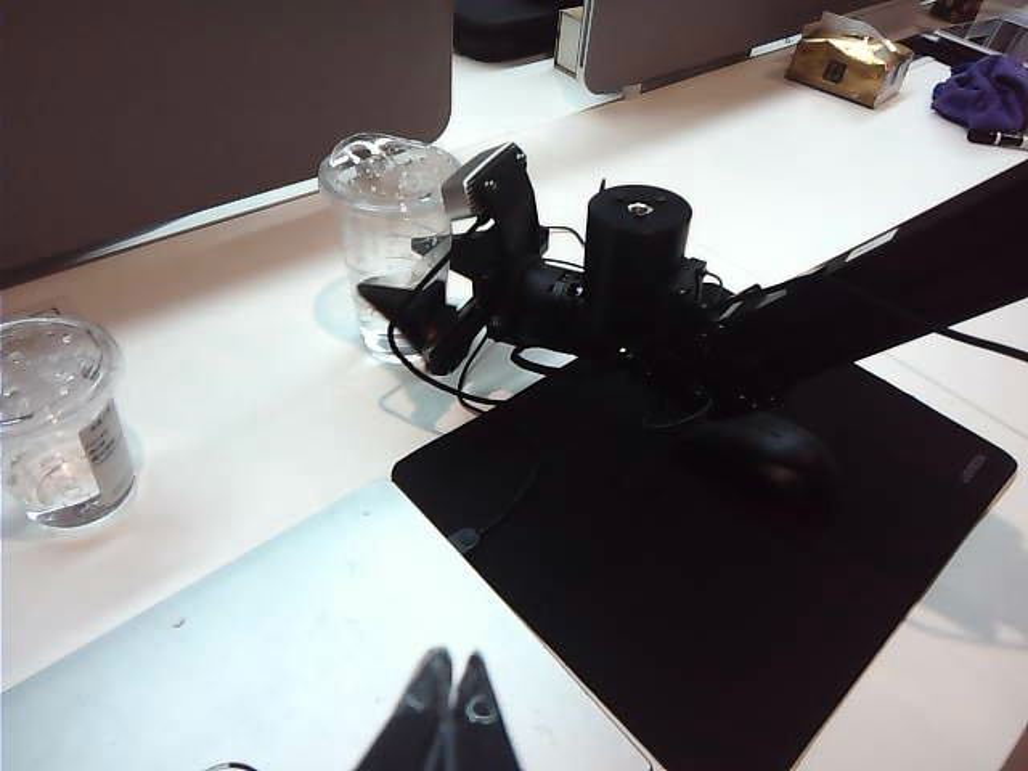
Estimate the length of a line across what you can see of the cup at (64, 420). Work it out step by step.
Physical span ≈ 12.4 cm
Endpoints: (59, 317), (71, 528)
Apparent span = √((71 - 59)² + (528 - 317)²) = 211 px
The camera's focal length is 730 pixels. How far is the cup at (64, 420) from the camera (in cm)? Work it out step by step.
Depth = focal length × physical span / apparent span = 730 × 12.4 / 211 = 42.9 cm
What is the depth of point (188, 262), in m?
0.640
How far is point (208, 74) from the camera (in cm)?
58.3
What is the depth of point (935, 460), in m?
0.531
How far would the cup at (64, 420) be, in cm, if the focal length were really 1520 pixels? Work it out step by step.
Depth = focal length × physical span / apparent span = 1520 × 12.4 / 211 = 89.3 cm
